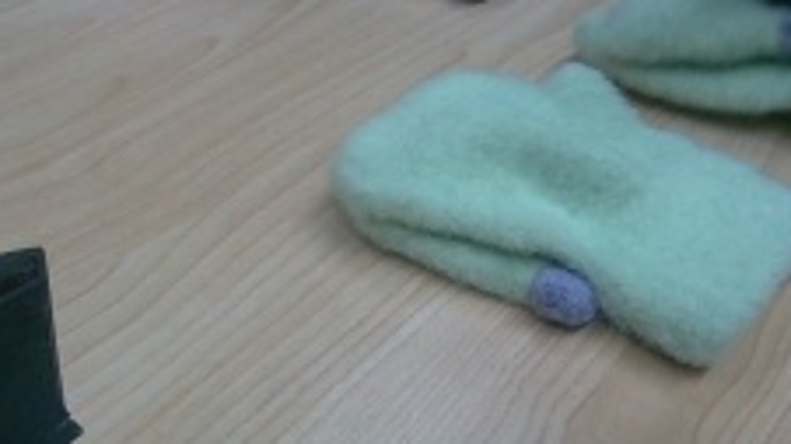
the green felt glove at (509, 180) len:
105 millimeters
